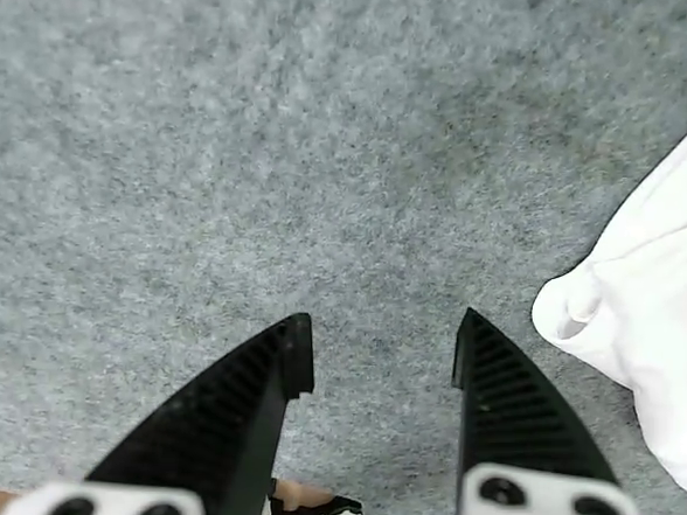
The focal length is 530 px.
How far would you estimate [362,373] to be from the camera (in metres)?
0.22

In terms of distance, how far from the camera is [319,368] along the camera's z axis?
0.707 feet

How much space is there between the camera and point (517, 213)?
0.557ft

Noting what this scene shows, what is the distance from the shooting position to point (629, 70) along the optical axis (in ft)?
0.47

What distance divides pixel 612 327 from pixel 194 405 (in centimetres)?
14.0

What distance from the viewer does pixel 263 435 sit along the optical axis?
4.00 inches

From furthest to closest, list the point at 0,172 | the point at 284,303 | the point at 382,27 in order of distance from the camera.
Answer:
the point at 284,303
the point at 0,172
the point at 382,27

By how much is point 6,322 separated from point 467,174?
179 millimetres

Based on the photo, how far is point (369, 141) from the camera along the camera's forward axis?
154mm

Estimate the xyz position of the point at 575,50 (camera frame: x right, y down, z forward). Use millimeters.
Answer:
(60, -54, 138)

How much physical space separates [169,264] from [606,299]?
14.6 cm

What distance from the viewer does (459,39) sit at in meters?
0.14

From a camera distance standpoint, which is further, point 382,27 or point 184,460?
point 382,27

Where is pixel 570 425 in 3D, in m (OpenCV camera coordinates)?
(0.038, 0.028, 0.092)

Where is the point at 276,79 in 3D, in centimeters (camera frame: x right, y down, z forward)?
(-1.8, -4.8, 14.3)

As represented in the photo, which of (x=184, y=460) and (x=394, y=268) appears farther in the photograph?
(x=394, y=268)

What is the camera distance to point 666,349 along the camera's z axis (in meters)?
0.17

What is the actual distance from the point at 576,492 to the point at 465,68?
0.11m

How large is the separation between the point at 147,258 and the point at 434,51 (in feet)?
0.38

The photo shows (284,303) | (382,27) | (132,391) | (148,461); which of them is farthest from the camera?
(132,391)

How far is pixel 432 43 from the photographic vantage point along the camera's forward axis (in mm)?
137

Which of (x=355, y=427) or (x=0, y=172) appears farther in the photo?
(x=355, y=427)
